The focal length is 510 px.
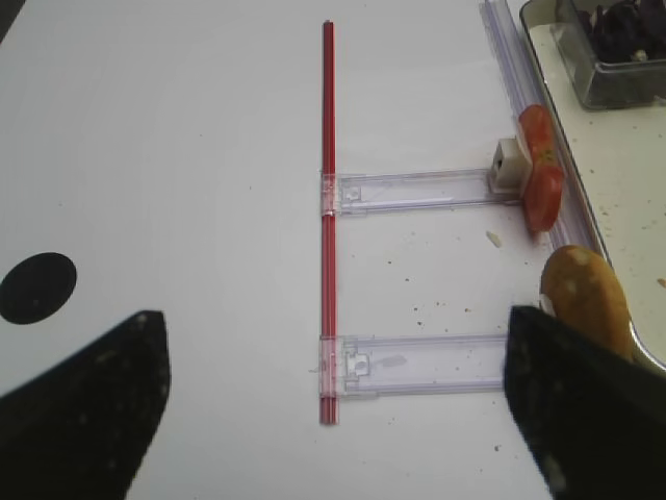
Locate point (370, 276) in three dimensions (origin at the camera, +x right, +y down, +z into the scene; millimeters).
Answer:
(27, 36, 368)

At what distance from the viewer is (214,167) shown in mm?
440

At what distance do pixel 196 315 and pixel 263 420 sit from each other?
91mm

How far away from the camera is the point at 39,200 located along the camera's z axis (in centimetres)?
43.7

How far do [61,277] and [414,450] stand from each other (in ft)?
0.939

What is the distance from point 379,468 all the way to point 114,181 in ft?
1.029

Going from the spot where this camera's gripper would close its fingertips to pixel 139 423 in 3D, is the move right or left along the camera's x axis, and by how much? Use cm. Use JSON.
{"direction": "left", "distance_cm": 4.0}

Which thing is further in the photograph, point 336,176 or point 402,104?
point 402,104

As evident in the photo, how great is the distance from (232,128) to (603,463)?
0.424 meters

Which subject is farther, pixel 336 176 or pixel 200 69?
pixel 200 69

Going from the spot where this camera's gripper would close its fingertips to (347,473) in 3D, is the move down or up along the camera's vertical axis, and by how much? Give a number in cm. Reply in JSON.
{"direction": "down", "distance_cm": 11.6}

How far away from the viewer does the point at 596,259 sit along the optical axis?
0.859 ft

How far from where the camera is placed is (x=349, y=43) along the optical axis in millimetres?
514

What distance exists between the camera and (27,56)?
554mm

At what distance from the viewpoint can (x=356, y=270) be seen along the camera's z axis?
1.218ft

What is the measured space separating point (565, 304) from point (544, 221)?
77 mm

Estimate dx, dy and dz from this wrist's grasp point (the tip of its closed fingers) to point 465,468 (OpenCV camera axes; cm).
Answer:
(7.4, 11.1, 17.4)

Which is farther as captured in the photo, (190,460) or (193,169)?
(193,169)

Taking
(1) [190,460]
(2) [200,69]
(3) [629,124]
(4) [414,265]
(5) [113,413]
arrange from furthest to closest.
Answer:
(2) [200,69]
(3) [629,124]
(4) [414,265]
(1) [190,460]
(5) [113,413]

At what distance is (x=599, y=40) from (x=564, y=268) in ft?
0.872

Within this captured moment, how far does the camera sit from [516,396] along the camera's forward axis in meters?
0.113

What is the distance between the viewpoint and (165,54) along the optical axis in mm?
532

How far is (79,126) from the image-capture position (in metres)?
0.484

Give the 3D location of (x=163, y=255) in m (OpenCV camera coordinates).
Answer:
(-0.131, 0.023, 0.394)

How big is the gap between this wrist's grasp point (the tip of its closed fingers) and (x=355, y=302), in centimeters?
23.8

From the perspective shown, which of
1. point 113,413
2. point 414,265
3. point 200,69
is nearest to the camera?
point 113,413

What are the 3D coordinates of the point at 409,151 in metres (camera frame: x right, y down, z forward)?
(0.063, -0.063, 0.428)
